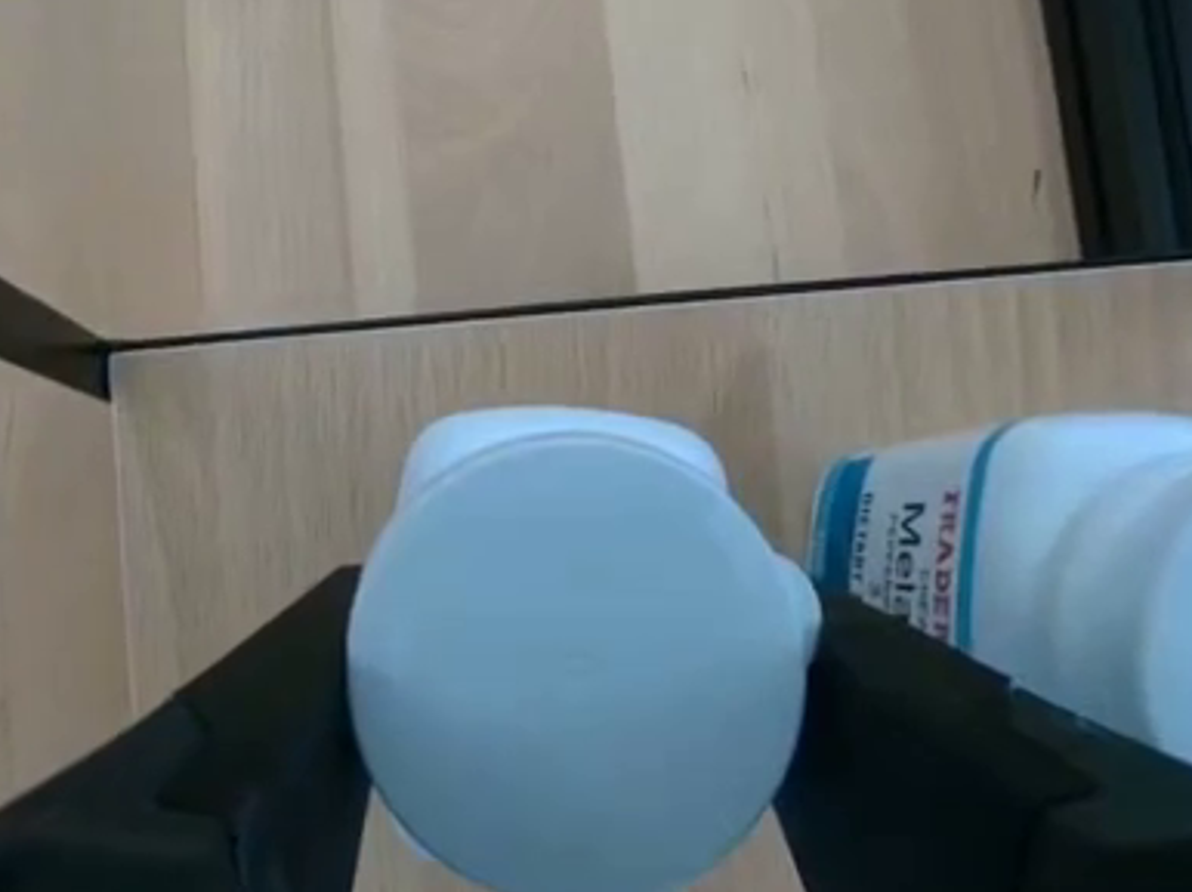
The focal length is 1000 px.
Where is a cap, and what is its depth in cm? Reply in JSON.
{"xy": [378, 668], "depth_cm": 8.3}
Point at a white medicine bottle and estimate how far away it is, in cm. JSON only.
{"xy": [579, 655], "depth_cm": 8.2}
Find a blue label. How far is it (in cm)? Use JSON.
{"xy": [912, 541], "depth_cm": 12.6}
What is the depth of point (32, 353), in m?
0.14
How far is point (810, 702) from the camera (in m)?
0.09
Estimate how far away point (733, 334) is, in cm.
17.0
